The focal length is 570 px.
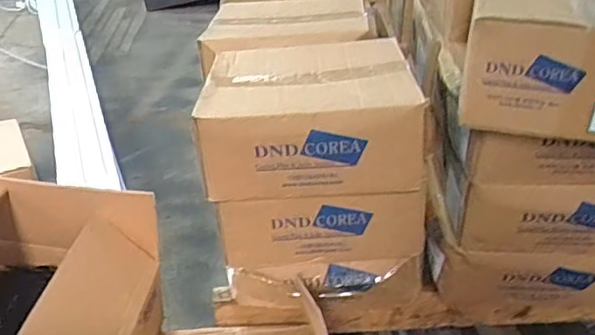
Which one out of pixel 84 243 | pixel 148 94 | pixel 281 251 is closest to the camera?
pixel 84 243

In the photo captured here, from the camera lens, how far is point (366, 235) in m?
0.875

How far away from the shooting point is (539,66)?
0.714 m

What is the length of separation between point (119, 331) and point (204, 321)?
44.2 centimetres

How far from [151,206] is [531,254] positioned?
1.945 ft

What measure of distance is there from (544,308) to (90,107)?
1180 mm

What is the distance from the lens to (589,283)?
0.945 meters

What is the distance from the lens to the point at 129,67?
88.28 inches

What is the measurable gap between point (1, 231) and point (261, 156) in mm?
479

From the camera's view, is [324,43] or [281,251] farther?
[324,43]

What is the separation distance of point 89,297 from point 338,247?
1.227 ft

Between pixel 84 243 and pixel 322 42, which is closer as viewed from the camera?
pixel 84 243

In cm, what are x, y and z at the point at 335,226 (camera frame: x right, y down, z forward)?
(5.7, 8.8, 86.2)

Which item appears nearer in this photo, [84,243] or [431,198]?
[84,243]

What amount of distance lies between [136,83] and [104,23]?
71.5cm

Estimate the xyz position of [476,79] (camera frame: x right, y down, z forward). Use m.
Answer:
(0.221, -0.109, 0.723)

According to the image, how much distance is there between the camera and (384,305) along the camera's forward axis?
3.314ft

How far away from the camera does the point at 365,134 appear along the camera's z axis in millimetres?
768

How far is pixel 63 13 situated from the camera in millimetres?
2171

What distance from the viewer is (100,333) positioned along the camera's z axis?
754mm

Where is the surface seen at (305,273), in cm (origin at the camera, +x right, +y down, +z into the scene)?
(1.2, 16.9, 91.4)

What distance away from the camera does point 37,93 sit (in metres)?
1.989

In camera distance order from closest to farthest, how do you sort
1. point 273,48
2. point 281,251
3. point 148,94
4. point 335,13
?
point 281,251, point 273,48, point 335,13, point 148,94
